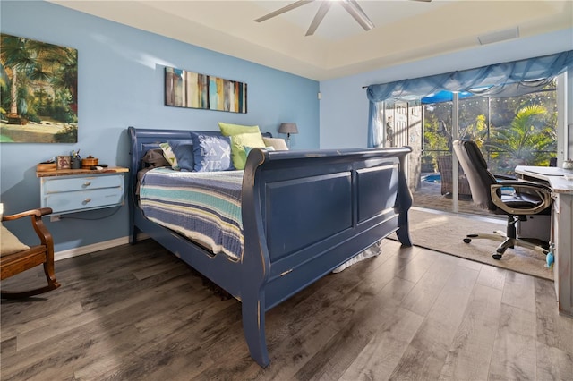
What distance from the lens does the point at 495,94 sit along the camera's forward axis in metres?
3.99

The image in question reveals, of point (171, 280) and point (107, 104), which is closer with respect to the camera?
point (171, 280)

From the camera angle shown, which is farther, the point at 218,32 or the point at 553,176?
the point at 218,32

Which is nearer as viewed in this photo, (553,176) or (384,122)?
(553,176)

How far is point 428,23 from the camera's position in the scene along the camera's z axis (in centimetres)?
360

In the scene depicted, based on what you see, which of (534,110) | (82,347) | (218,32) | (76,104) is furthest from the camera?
(534,110)

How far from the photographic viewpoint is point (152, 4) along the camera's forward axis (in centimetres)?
255

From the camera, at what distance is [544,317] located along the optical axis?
1.59 metres

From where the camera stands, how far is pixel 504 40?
3.35 metres

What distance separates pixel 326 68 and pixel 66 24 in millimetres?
3448

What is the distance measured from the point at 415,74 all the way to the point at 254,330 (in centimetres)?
446

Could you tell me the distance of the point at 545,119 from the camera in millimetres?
3842

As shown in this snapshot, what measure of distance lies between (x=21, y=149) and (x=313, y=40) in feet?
12.6

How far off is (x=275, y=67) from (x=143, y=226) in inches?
124

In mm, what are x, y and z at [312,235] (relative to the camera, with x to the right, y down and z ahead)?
(147, 261, 1609)

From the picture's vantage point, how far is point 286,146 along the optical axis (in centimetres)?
387

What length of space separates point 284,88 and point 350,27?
1.34 metres

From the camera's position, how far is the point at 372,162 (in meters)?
2.19

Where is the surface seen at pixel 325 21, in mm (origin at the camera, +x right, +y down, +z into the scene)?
(535, -2331, 3828)

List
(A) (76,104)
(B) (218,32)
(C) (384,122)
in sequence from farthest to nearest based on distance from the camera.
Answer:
(C) (384,122) → (B) (218,32) → (A) (76,104)

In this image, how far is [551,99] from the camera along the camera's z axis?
372 centimetres

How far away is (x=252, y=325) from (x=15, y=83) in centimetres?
274

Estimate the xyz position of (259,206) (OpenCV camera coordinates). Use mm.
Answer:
(-124, 71, 1266)
